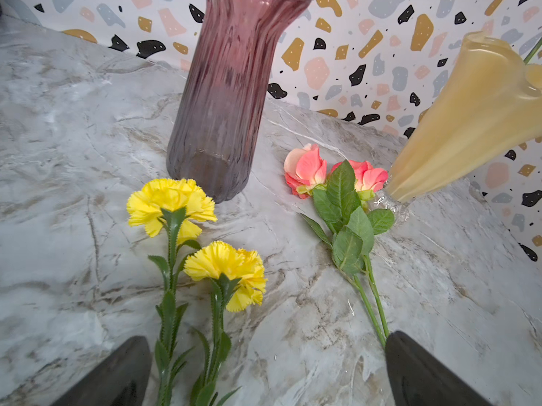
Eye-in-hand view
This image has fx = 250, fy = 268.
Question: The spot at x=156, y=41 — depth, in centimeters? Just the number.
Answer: 42.7

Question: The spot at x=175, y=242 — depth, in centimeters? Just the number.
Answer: 22.2

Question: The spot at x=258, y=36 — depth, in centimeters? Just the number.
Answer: 19.0

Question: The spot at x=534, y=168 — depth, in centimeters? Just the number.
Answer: 56.8

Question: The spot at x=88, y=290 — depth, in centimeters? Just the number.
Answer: 20.1

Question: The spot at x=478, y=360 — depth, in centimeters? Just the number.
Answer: 30.7

